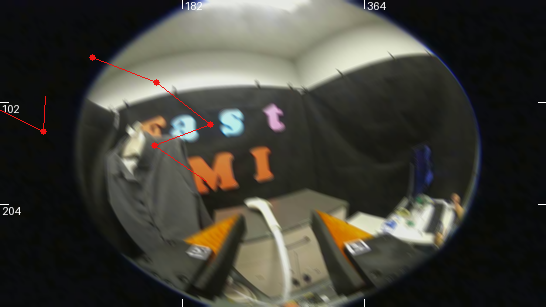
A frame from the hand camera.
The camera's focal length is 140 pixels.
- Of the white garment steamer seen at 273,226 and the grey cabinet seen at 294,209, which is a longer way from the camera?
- the grey cabinet
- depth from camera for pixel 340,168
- 1.122m
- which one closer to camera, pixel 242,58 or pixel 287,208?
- pixel 287,208
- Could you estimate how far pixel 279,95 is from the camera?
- 1.284m
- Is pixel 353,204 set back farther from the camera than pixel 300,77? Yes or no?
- no
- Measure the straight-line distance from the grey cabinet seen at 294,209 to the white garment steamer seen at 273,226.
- 0.185m
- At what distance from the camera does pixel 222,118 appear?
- 1.009m
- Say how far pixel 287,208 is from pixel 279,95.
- 1.216m
